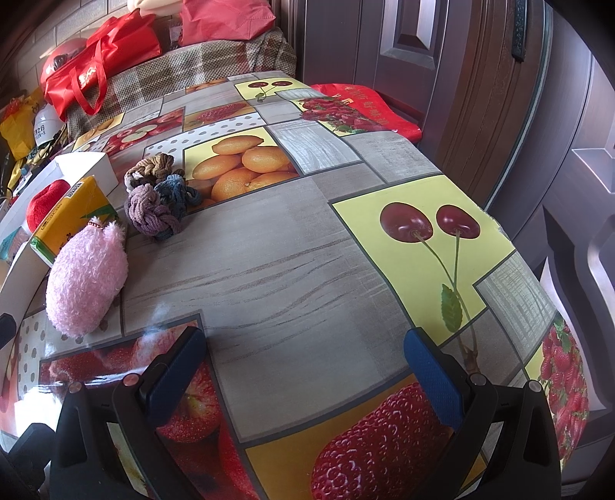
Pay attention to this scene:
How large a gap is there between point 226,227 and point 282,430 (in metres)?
0.126

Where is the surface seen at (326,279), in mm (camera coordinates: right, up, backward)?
(12, -10, -130)

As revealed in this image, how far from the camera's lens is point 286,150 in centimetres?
20.5

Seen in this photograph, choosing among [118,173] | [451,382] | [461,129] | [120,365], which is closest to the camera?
[451,382]

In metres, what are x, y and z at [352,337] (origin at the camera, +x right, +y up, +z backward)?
(0.023, -0.038, -0.111)

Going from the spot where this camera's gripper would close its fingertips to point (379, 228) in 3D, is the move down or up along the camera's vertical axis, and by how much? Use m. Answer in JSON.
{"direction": "up", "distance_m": 0.058}

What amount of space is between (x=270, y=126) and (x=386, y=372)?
265 mm

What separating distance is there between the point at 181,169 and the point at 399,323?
21.3cm

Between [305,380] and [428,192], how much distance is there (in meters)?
0.168

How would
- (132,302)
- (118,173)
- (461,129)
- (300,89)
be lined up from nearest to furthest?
1. (132,302)
2. (118,173)
3. (461,129)
4. (300,89)

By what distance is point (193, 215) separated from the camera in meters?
0.160

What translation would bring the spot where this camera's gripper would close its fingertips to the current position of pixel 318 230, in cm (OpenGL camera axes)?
(0.7, 5.6, -2.1)

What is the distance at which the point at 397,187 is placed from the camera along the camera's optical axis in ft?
0.577

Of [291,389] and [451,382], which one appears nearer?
[451,382]

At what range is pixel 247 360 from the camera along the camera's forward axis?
10.3cm

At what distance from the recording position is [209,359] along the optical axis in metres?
0.102

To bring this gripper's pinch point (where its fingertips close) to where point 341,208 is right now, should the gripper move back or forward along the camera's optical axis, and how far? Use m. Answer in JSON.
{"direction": "forward", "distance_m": 0.033}

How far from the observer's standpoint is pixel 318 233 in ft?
0.489

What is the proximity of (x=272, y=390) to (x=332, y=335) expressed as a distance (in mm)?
39

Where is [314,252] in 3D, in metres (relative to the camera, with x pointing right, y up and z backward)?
(0.006, 0.005, -0.141)

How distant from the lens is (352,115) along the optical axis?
0.849 feet

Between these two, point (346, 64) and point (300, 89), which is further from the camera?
point (346, 64)

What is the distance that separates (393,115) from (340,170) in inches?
18.41

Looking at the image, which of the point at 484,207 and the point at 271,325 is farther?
the point at 484,207

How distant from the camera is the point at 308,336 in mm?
111

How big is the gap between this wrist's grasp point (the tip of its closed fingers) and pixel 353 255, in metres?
0.049

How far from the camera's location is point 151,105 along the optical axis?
1.165 ft
